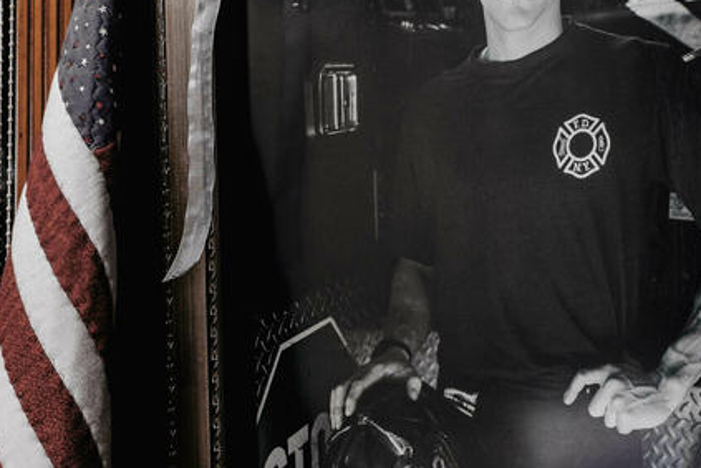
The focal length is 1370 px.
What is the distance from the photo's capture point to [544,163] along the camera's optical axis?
104 cm

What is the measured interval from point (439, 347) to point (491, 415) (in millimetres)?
66

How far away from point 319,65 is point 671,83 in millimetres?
290

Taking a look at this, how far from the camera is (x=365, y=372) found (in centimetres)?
109

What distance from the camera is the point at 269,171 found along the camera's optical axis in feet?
3.71

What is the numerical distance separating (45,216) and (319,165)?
0.22 m

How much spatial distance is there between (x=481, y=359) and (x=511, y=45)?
0.80 ft

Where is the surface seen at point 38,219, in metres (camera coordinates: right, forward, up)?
(-0.24, 1.11, 0.01)

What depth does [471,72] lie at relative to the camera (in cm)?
106

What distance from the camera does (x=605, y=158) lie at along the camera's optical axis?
1.01 meters

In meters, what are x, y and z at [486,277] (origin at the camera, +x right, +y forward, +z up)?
(0.10, 1.05, -0.03)

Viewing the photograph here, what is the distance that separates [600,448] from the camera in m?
1.01

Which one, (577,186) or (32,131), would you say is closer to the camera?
(577,186)

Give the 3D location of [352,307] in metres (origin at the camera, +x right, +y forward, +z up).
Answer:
(0.00, 1.10, -0.06)

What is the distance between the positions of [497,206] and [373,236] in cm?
11

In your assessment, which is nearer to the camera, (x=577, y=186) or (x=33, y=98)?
(x=577, y=186)

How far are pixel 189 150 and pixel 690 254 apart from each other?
16.1 inches

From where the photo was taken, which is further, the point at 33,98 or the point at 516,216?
the point at 33,98

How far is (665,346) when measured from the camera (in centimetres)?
99

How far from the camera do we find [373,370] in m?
1.09

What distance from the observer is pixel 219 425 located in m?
1.14
